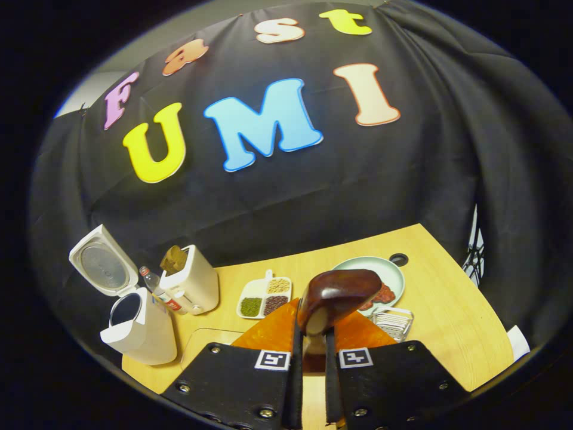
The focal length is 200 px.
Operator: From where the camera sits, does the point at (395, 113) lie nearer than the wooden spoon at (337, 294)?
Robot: No.
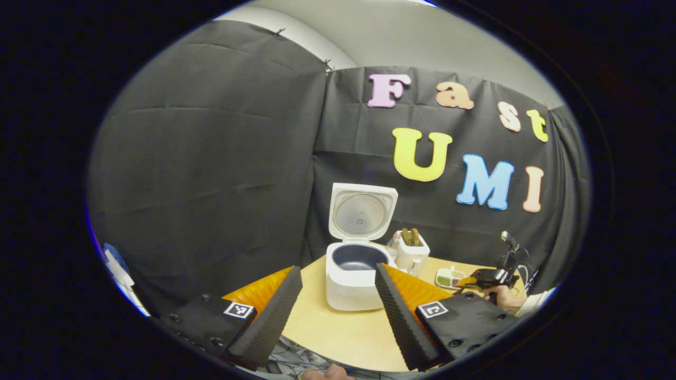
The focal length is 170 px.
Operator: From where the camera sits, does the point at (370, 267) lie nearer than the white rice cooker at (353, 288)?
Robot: No.
